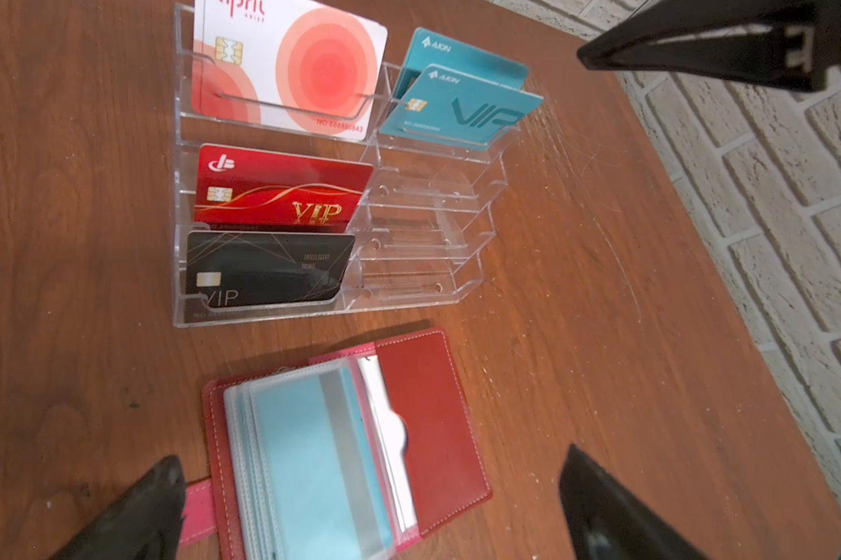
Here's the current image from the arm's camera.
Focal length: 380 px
[request] Would moving the gripper leftward in the image take it from the black VIP card at pixel column 246, row 268 toward the teal card at pixel column 458, row 110?
[reply] no
[request] To slide the black VIP card at pixel column 246, row 268 away from the teal card at pixel column 458, row 110, which way should I push it, left or right, from the camera's view?
[reply] left
[request] Plotting raw top-origin pixel (x, y) centers on a standard y-up chart, which point sits nearer the chart's bottom, the wallet at pixel column 348, row 464 or the teal card at pixel column 458, row 110?
[reply] the teal card
